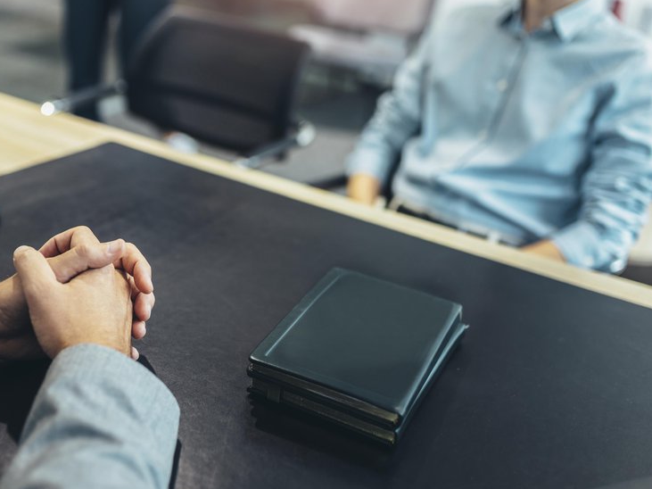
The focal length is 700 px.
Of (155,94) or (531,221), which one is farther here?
(155,94)

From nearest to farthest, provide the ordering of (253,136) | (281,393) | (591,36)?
(281,393) → (591,36) → (253,136)

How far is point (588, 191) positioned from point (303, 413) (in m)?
1.01

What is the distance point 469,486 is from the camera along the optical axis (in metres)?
0.65

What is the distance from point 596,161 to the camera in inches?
59.3

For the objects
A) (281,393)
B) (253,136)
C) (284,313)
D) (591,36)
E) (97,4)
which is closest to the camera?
(281,393)

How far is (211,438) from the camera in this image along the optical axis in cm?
67

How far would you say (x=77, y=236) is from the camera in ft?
2.55

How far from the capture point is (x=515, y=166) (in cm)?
158

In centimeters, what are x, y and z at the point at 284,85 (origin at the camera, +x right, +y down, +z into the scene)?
(-11, -42, 185)

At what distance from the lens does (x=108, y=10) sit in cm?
319

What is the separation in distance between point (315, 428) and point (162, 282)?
0.32m

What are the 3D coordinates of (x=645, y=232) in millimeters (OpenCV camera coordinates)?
(1499, -57, 3328)

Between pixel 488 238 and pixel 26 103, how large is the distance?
3.52ft

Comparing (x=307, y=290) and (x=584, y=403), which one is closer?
(x=584, y=403)

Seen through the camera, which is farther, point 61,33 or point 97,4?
point 61,33

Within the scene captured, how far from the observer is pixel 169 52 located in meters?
2.01

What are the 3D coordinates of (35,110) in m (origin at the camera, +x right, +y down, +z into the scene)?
(-0.63, -0.29, 1.51)

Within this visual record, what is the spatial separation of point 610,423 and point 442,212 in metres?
0.93

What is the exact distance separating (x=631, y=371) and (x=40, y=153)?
3.44ft

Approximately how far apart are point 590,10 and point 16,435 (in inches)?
55.3

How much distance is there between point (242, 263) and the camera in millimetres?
990

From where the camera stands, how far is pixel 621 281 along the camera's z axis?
1.11m
